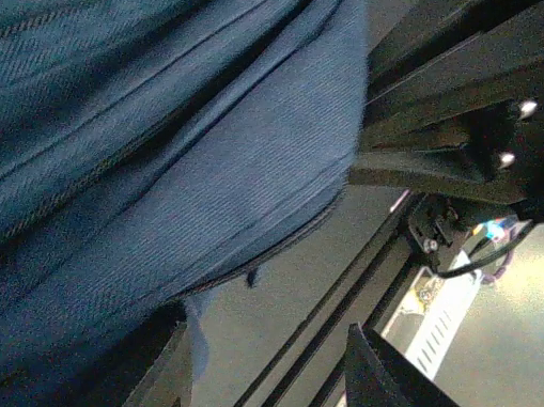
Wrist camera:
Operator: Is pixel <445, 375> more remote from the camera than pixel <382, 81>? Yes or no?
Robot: yes
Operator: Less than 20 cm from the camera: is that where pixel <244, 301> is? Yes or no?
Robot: no
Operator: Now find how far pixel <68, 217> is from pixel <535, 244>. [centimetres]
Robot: 64.2 cm
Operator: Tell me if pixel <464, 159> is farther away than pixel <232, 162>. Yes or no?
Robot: yes
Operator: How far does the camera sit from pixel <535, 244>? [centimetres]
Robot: 57.9 cm
